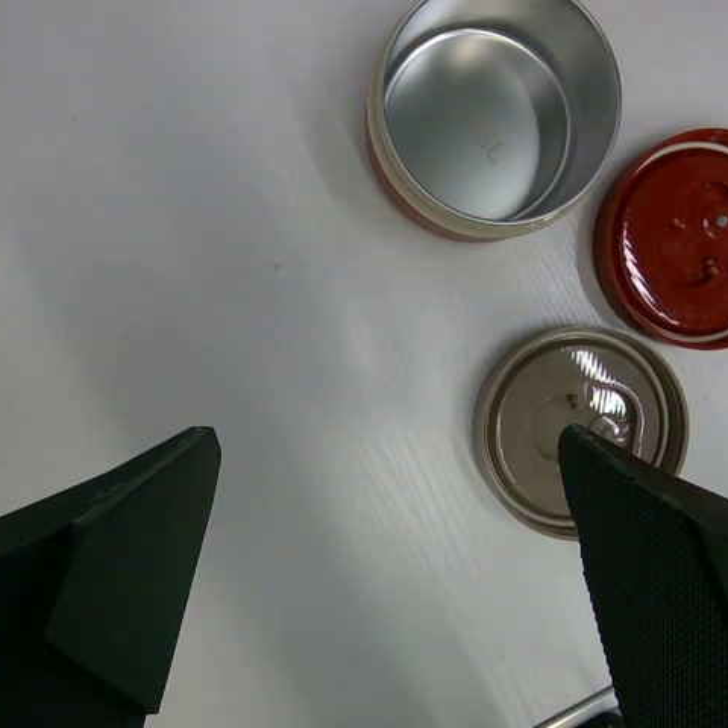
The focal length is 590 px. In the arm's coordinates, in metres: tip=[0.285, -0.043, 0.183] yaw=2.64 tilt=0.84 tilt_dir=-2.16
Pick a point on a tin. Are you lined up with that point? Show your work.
Tin: at (599, 379)
Going straight down, the gripper lands at: (359, 392)
Gap right in the image ≈ 0.130 m
Gap up in the image ≈ 0.005 m
Image right, in the arm's axes = (cos(yaw), sin(yaw)) = (cos(2.64), sin(2.64)) = (-0.877, 0.481)
Image up, in the arm's axes = (-sin(yaw), cos(yaw)) = (-0.481, -0.877)
Move = gap right × image right + gap up × image up = 0.130 × (-0.877, 0.481) + 0.005 × (-0.481, -0.877) = (-0.116, 0.058) m
New position = tip + move = (0.285, -0.043) + (-0.116, 0.058) = (0.169, 0.015) m
Distance to move = √((-0.116)² + 0.058²) = 0.130 m
Lined up (within 0.02 m)? 0.130 ≥ 0.02, so no
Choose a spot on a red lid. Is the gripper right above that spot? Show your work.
Red lid: at (702, 234)
Going straight down, the gripper lands at: (359, 392)
Gap right in the image ≈ 0.190 m
Gap up in the image ≈ 0.085 m
Image right, in the arm's axes = (cos(yaw), sin(yaw)) = (cos(2.64), sin(2.64)) = (-0.877, 0.481)
Image up, in the arm's axes = (-sin(yaw), cos(yaw)) = (-0.481, -0.877)
Move = gap right × image right + gap up × image up = 0.190 × (-0.877, 0.481) + 0.085 × (-0.481, -0.877) = (-0.208, 0.017) m
New position = tip + move = (0.285, -0.043) + (-0.208, 0.017) = (0.077, -0.026) m
Distance to move = √((-0.208)² + 0.017²) = 0.209 m
Lined up (within 0.02 m)? 0.209 ≥ 0.02, so no
